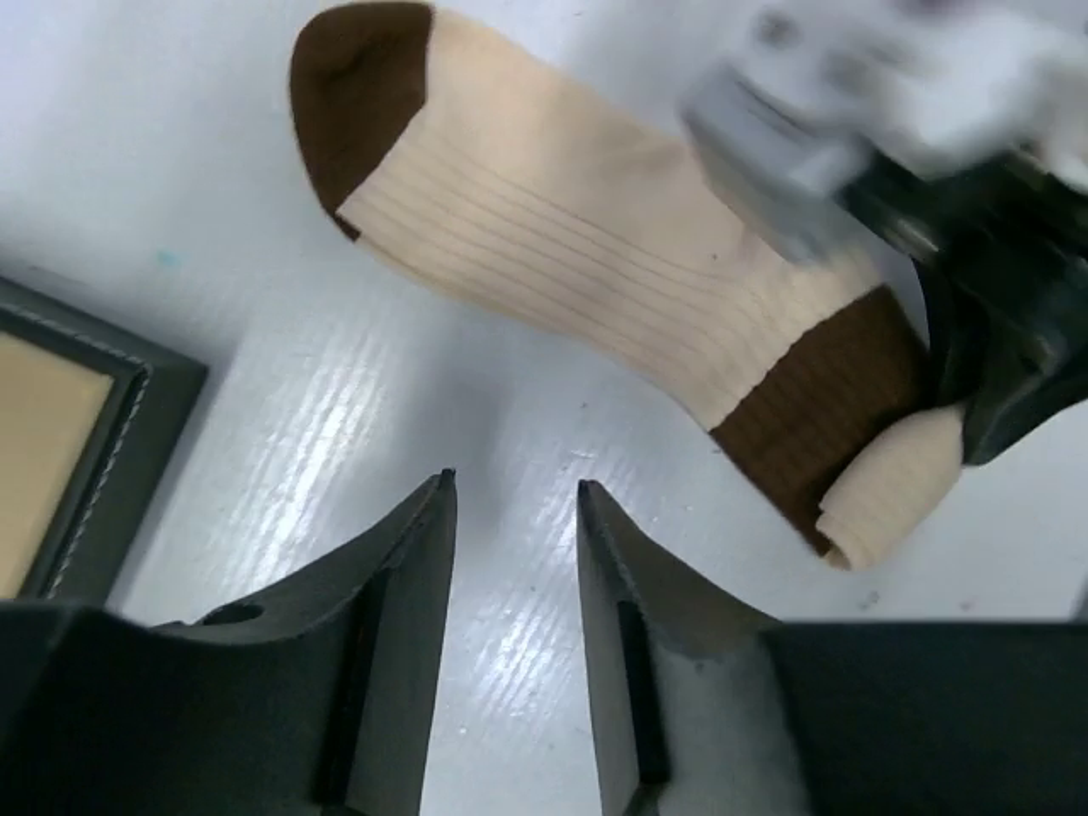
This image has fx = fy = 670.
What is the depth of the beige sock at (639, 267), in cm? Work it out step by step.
Real size: about 22.9 cm
Opposite edges: (299, 41), (882, 429)
Size in the image = sqrt((882 - 299)^2 + (429 - 41)^2) = 700 px
Depth = focal length * real size / size in the image = 670 * 22.9 / 700 = 21.9 cm
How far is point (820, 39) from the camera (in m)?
0.113
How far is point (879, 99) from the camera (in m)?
0.103
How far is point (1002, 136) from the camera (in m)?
0.097
